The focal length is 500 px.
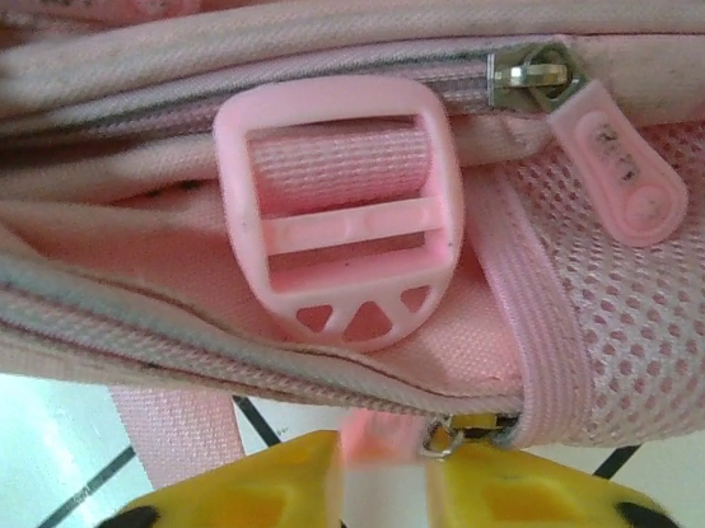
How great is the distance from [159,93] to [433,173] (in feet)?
0.12

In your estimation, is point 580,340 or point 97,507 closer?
point 580,340

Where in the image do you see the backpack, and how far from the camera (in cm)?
(626,303), 7.2 cm

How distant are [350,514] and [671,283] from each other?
0.361 ft

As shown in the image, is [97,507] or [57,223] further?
[97,507]

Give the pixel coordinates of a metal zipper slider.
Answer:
[447,435]

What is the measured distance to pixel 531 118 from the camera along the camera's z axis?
0.241 feet

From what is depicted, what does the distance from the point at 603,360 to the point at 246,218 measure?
5.3 centimetres

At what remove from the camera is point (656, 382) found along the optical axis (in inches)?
2.76

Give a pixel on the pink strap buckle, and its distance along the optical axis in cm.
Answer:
(340, 213), 6.7 cm

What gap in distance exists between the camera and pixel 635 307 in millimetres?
72

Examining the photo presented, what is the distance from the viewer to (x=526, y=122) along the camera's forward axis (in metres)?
0.07

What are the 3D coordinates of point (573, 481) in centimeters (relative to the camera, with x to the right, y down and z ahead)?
(3.0, 3.0, 6.7)

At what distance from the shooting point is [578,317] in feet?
0.23

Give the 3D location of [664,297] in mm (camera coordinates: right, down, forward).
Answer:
(46, 5, 72)

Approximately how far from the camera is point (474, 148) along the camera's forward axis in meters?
0.07

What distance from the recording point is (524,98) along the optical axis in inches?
2.86

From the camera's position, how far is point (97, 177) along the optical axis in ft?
0.23

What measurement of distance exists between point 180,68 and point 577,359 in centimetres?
6.7
